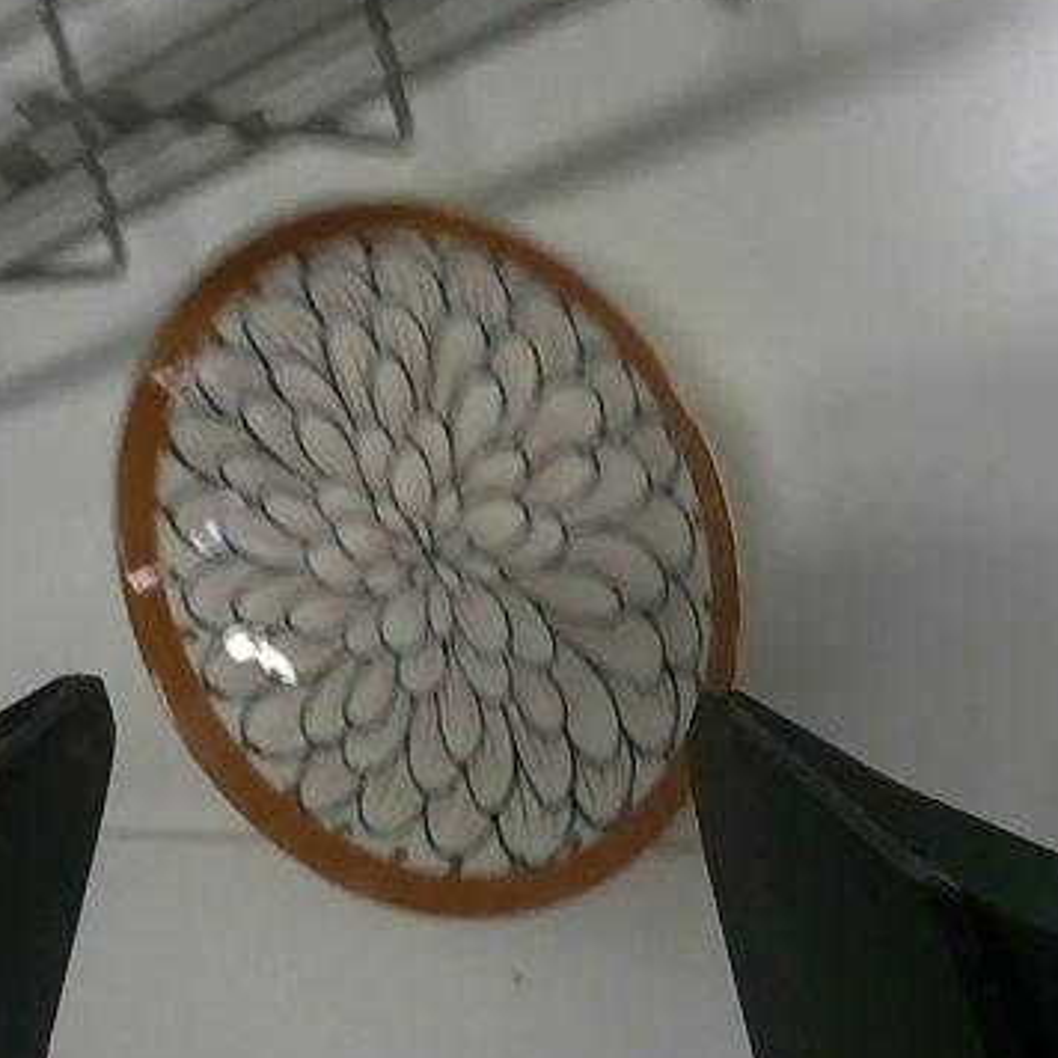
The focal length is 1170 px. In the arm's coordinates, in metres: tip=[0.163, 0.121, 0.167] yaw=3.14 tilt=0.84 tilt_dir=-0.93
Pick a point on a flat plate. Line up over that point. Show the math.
Flat plate: pixel (429, 554)
Spot straight below the gripper: (796, 497)
Gap right in the picture ≈ -0.107 m
Gap up in the picture ≈ -0.027 m
Picture right, in the arm's axes = (cos(yaw), sin(yaw)) = (cos(3.14), sin(3.14)) = (-1.000, 0.002)
Picture up, in the arm's axes = (-sin(yaw), cos(yaw)) = (-0.002, -1.000)
Move = gap right · picture right + gap up · picture up = -0.107 · (-1.000, 0.002) + (-0.027) · (-0.002, -1.000) = (0.107, 0.027) m
New position = tip + move = (0.163, 0.121) + (0.107, 0.027) = (0.270, 0.148) m
Distance to move = √(0.107² + 0.027²) = 0.110 m
Lined up to begin with (within 0.02 m)? 0.110 ≥ 0.02, so no
